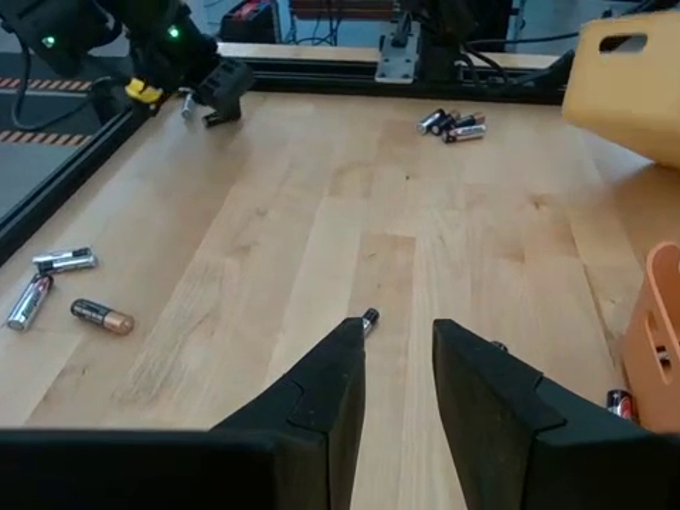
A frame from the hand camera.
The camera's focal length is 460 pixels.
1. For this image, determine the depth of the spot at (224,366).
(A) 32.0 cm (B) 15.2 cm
(A)
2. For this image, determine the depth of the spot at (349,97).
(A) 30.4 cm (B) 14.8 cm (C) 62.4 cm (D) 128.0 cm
(C)
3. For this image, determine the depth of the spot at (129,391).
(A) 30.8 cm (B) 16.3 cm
(A)
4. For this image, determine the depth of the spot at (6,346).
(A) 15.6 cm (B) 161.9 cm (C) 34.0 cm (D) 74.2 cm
(C)
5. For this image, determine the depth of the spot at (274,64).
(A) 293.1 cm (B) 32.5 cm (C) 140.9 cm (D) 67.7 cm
(D)
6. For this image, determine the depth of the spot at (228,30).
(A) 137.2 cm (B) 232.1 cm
(B)
